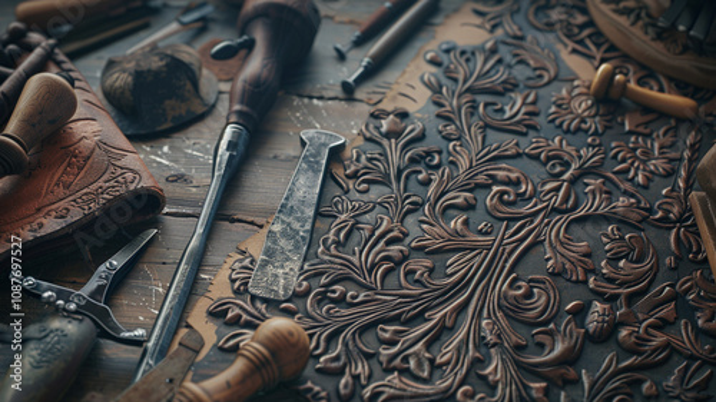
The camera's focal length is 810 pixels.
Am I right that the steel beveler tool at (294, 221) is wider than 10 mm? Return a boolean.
true

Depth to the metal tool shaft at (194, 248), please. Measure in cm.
40.4

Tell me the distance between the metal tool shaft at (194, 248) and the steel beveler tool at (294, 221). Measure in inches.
2.1

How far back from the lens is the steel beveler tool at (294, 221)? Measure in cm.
41.8

